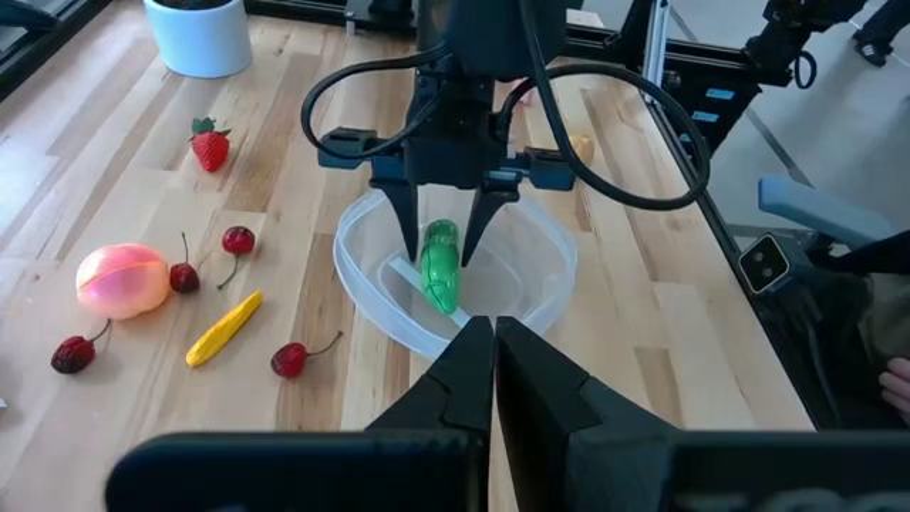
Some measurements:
Tracing a straight line with your finger from the green pepper at pixel 441,268 toward the yellow pepper at pixel 222,332, do you move right or left?
Answer:
left
If this photo were flipped left-to-right, on which side would the yellow pepper at pixel 222,332 appear, right or left?
Answer:
right
To wedge a folded napkin into the gap between the strawberry at pixel 209,141 and the green pepper at pixel 441,268, which side of the green pepper at pixel 441,268 should it go against, from the camera's view: right or left?
Answer:
left
